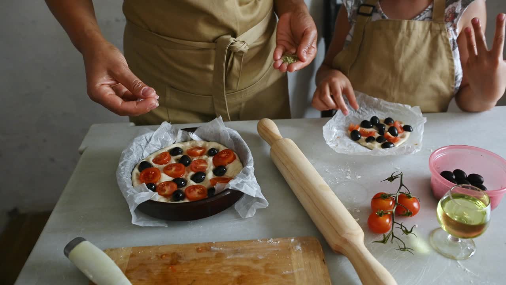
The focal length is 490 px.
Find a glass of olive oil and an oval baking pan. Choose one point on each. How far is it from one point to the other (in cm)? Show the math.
Glass of olive oil: pixel (461, 221), depth ≈ 77.2 cm
Oval baking pan: pixel (191, 206), depth ≈ 84.1 cm
Offset in the image plane ≈ 43.7 cm
Depth offset = 84.1 − 77.2 = 6.9 cm
Distance = √(offset in the image plane² + depth offset²) = √(43.7² + 6.9²) = 44.2 cm
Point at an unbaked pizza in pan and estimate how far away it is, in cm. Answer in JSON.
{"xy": [187, 170], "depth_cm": 97.0}
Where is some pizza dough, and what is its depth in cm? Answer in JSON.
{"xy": [188, 171], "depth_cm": 96.8}
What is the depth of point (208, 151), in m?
1.01
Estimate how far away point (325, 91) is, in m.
1.15
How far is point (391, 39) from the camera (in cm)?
121.8
